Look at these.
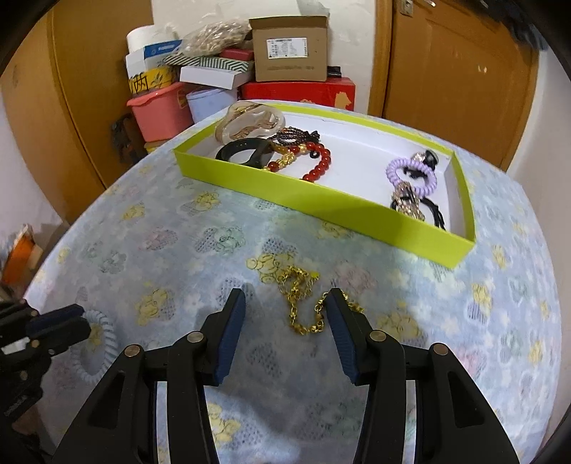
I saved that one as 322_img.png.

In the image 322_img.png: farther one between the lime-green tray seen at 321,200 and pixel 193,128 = pixel 193,128
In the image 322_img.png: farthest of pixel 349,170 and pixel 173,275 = pixel 349,170
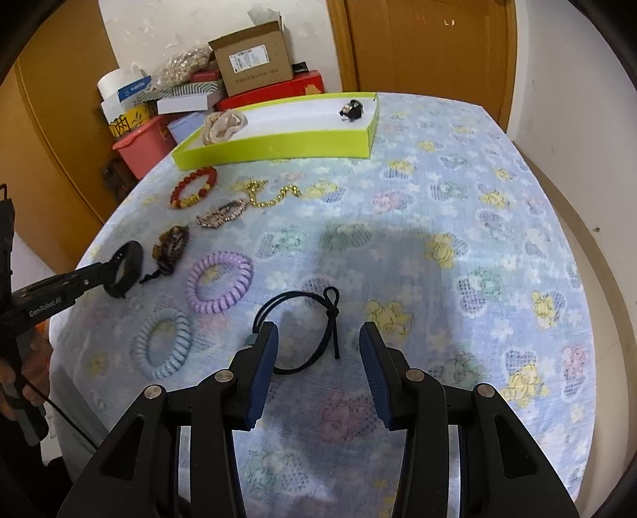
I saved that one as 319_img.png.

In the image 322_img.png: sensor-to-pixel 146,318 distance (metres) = 0.119
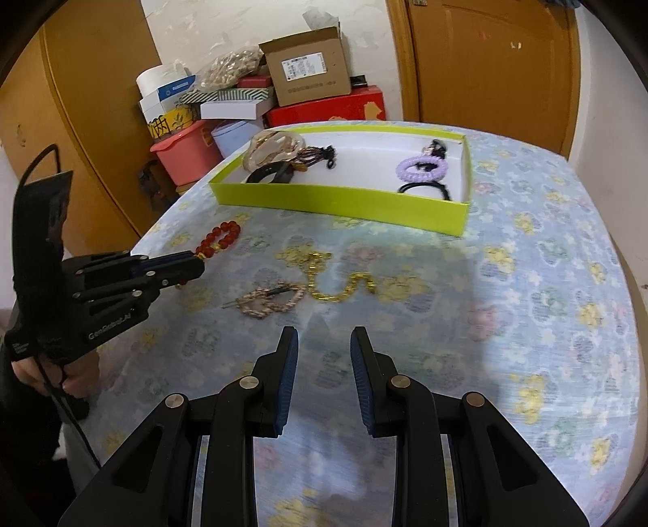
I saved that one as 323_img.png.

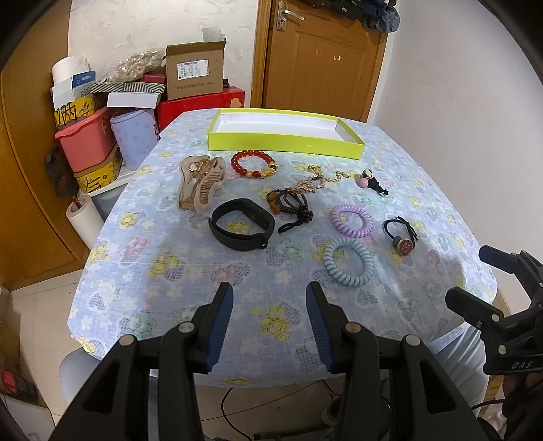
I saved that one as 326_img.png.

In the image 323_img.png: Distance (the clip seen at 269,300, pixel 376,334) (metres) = 0.080
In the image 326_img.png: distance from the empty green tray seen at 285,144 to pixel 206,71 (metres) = 0.682
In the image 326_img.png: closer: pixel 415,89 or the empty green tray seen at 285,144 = empty green tray seen at 285,144
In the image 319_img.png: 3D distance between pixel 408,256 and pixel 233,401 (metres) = 0.134
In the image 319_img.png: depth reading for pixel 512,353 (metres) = 0.103
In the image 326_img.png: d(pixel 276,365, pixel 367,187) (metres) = 0.276
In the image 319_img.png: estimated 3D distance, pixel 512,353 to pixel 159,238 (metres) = 0.305
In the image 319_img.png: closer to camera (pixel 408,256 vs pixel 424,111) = pixel 408,256
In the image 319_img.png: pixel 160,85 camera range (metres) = 0.526
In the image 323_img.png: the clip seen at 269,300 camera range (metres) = 0.177
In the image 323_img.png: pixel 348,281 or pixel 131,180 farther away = pixel 131,180
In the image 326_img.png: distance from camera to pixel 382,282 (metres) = 0.183
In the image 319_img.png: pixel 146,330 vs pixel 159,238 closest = pixel 146,330
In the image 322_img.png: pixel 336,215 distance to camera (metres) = 0.154
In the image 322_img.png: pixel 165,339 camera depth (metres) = 0.111
